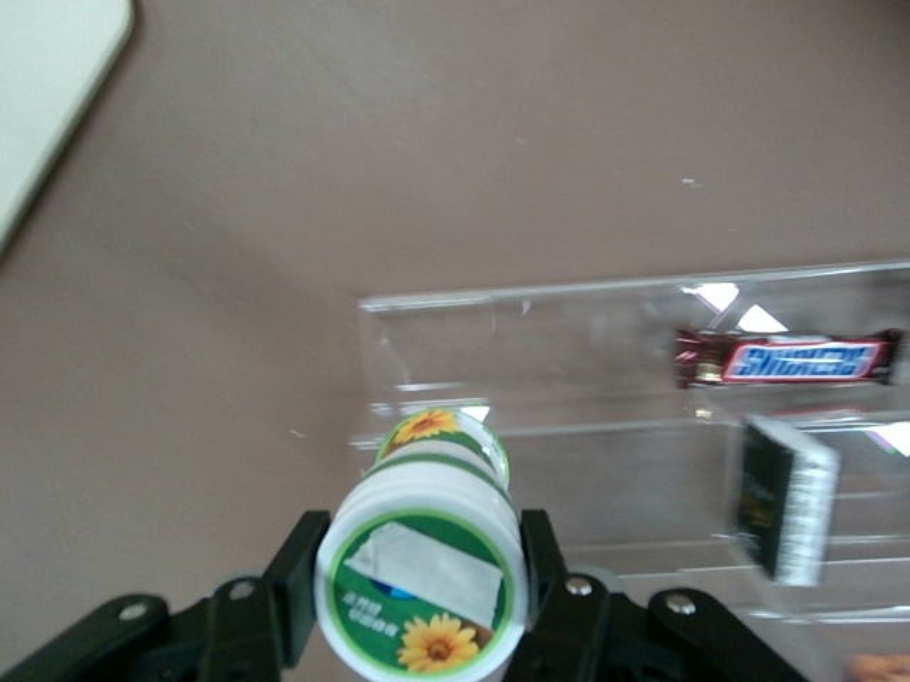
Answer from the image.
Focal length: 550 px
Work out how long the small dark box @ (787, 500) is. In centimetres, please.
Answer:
It measures roughly 8.2 cm.
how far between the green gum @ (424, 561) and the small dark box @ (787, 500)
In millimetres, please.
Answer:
That's roughly 227 mm.
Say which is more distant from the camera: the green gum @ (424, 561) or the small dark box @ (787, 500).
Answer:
That would be the small dark box.
